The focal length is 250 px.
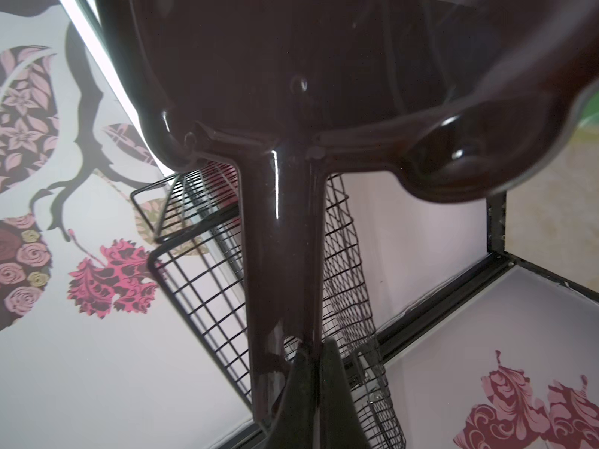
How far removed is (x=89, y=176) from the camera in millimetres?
241

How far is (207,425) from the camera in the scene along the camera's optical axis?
1.231 feet

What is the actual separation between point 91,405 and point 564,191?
2.067 ft

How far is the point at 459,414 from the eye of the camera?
338 millimetres

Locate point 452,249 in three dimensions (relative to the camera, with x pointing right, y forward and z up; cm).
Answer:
(28.0, 44.4, -4.1)

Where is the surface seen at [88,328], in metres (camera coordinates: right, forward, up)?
(-0.220, 0.281, -0.101)

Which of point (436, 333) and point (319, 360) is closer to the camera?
point (319, 360)

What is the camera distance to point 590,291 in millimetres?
360

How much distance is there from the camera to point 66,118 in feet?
0.730

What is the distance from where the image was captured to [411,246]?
1.343 feet

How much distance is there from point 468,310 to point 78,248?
56.4 centimetres

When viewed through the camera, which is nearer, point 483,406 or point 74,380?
point 74,380

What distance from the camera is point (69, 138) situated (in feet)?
0.746

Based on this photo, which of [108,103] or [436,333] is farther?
[436,333]

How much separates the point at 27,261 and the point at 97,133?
0.128m

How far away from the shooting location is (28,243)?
24.1 centimetres

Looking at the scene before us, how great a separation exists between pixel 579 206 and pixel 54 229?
58.7 centimetres
